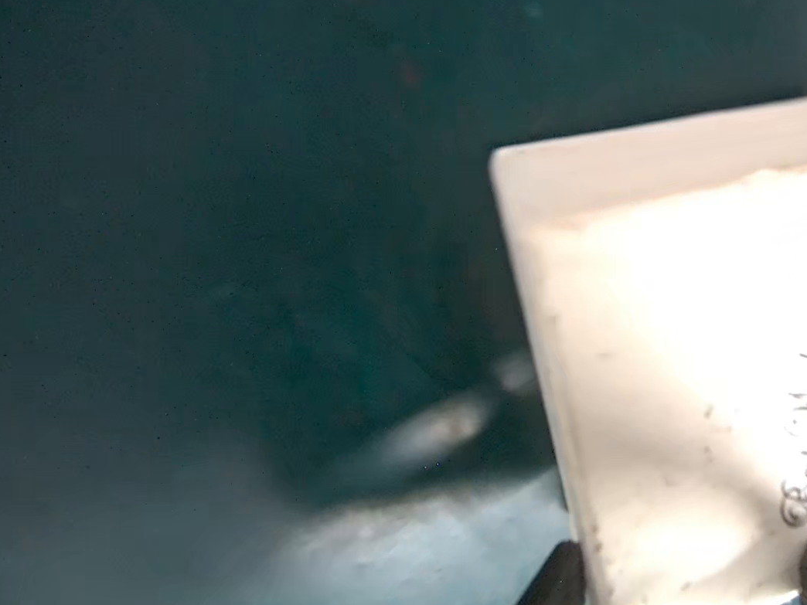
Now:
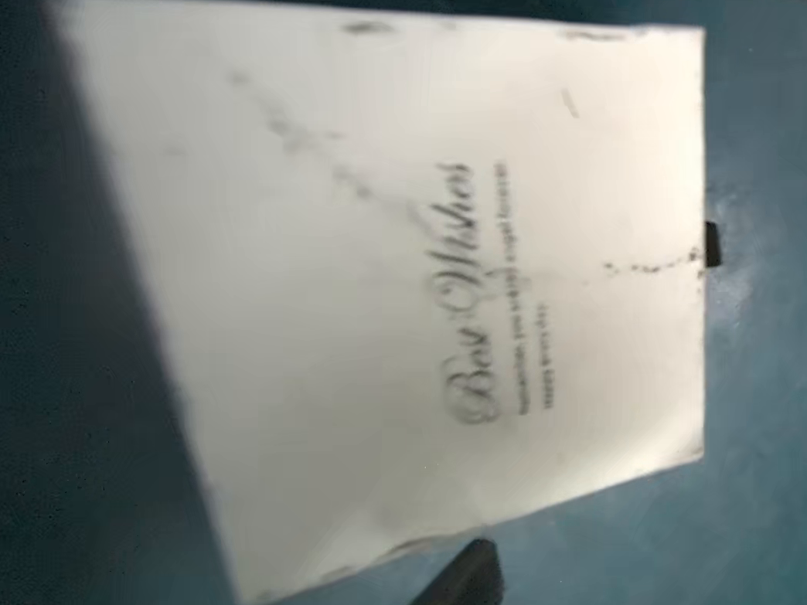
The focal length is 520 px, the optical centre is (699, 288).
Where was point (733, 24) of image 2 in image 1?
out of view
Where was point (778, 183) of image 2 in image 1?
out of view
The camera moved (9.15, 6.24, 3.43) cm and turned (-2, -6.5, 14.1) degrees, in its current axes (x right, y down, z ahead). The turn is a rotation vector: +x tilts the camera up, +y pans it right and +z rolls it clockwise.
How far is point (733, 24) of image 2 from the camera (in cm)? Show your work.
Same point in image 1: out of view, so can't triangulate
Estimated depth ≈ 12.1 cm
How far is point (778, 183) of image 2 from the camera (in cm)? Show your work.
Same point in image 1: out of view, so can't triangulate
Estimated depth ≈ 13.9 cm
